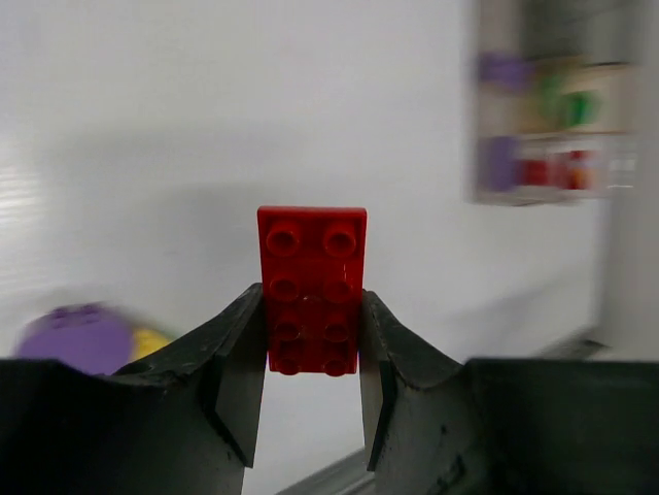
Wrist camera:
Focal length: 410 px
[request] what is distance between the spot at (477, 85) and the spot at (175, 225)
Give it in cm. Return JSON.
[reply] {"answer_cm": 37.7}
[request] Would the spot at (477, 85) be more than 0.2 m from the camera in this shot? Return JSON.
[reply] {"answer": true}
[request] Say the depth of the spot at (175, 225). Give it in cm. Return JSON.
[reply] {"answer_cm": 30.0}
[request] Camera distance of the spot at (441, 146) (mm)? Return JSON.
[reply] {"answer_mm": 452}
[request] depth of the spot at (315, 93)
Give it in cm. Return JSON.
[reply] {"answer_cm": 35.5}
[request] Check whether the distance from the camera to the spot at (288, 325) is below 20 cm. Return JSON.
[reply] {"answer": true}
